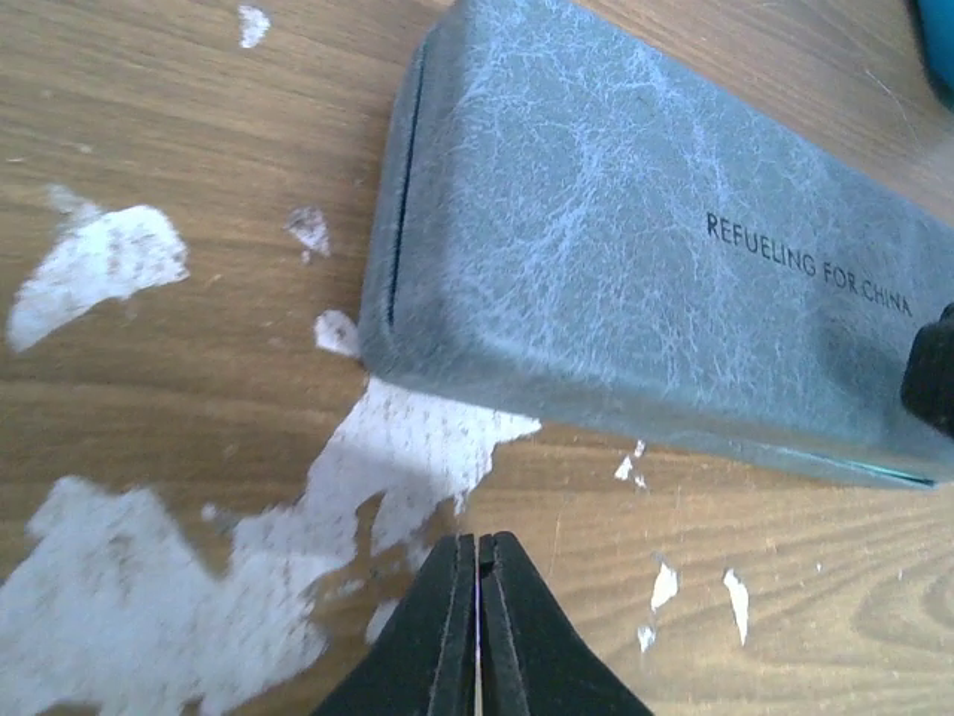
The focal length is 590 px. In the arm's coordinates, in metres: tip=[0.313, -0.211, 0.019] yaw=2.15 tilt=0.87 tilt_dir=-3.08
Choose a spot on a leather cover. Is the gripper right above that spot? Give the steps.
Leather cover: pixel (611, 249)
Going straight down, the gripper lands at: (458, 571)
Gap right in the picture ≈ 0.007 m
Gap up in the picture ≈ 0.047 m
Picture right, in the arm's axes = (cos(yaw), sin(yaw)) = (cos(2.15), sin(2.15)) = (-0.547, 0.837)
Picture up, in the arm's axes = (-sin(yaw), cos(yaw)) = (-0.837, -0.547)
Move = gap right × picture right + gap up × picture up = 0.007 × (-0.547, 0.837) + 0.047 × (-0.837, -0.547) = (-0.043, -0.020) m
Target = tip + move = (0.313, -0.211) + (-0.043, -0.020) = (0.270, -0.231) m
Distance to move = √((-0.043)² + (-0.020)²) = 0.047 m
Lined up (within 0.02 m)? 0.047 ≥ 0.02, so no
